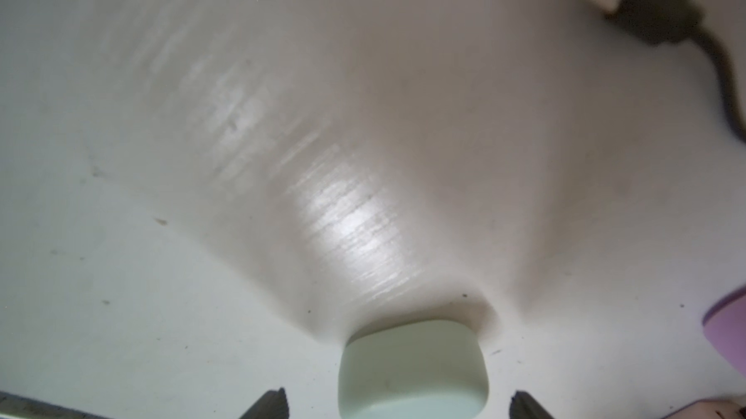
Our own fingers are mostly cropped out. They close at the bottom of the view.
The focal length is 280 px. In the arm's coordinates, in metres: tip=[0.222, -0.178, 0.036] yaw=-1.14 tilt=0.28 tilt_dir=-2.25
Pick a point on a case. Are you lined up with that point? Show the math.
Case: pixel (412, 379)
Where the gripper would land: (397, 405)
Offset right in the picture ≈ 0.006 m
Offset up in the picture ≈ 0.007 m
Picture right, in the arm's axes = (cos(yaw), sin(yaw)) = (cos(-1.14), sin(-1.14)) = (0.418, -0.909)
Picture up, in the arm's axes = (-sin(yaw), cos(yaw)) = (0.909, 0.418)
Move = offset right × picture right + offset up × picture up = 0.006 × (0.418, -0.909) + 0.007 × (0.909, 0.418) = (0.009, -0.003) m
Goal = tip + move = (0.222, -0.178) + (0.009, -0.003) = (0.231, -0.181) m
Distance to move = √(0.009² + (-0.003)²) = 0.009 m
Lined up (within 0.02 m)? 0.009 < 0.02, so yes
